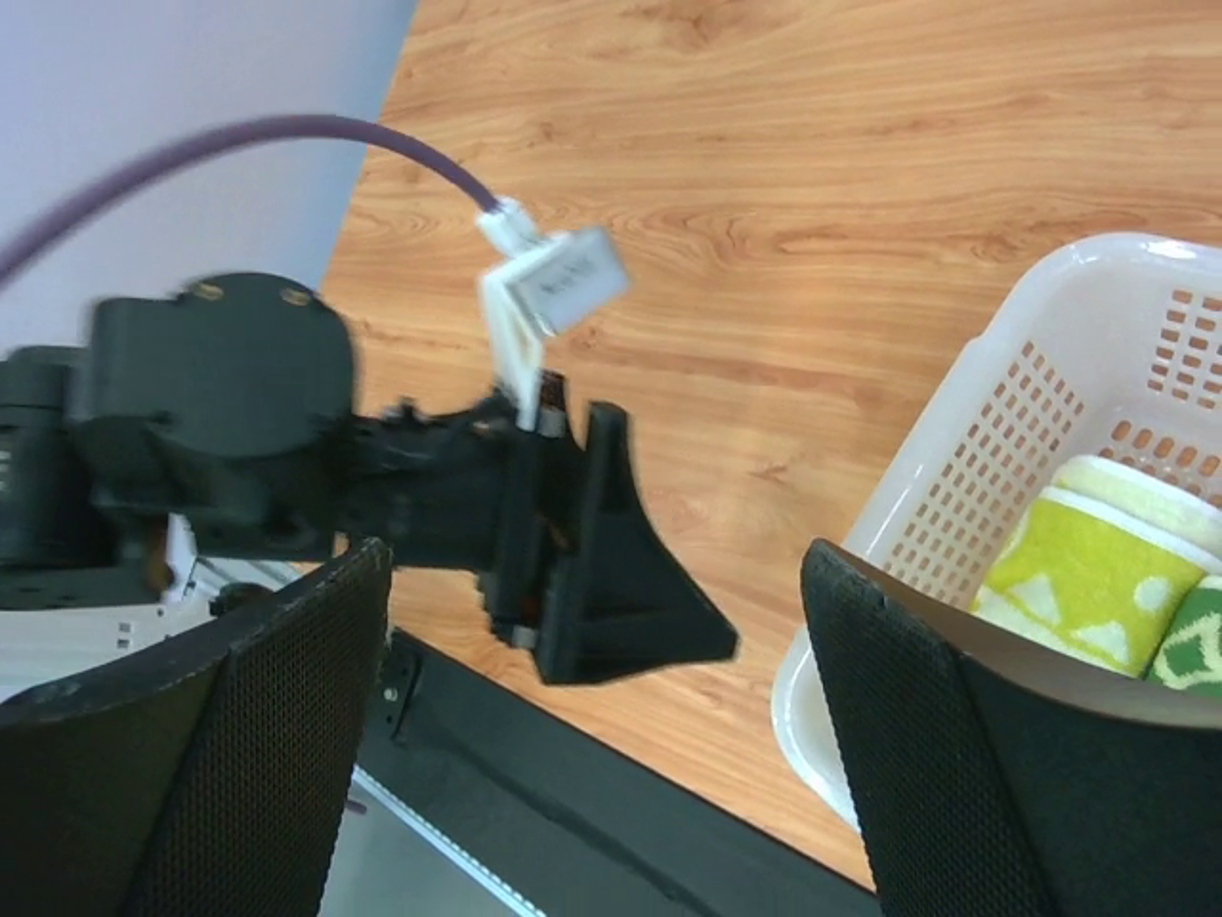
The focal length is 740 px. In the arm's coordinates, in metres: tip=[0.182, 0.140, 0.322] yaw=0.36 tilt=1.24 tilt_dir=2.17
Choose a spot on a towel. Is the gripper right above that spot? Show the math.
Towel: pixel (1089, 581)
Spot straight below the gripper: (932, 633)
Error right in the picture ≈ 0.078 m
Error up in the picture ≈ 0.014 m
Picture right, in the arm's axes = (cos(yaw), sin(yaw)) = (cos(0.36), sin(0.36)) = (0.936, 0.352)
Picture up, in the arm's axes = (-sin(yaw), cos(yaw)) = (-0.352, 0.936)
Move = error right × picture right + error up × picture up = 0.078 × (0.936, 0.352) + 0.014 × (-0.352, 0.936) = (0.068, 0.041) m
Target = tip + move = (0.182, 0.140) + (0.068, 0.041) = (0.250, 0.181) m
Length of the move = √(0.068² + 0.041²) = 0.079 m
Lined up (within 0.02 m)? 0.079 ≥ 0.02, so no
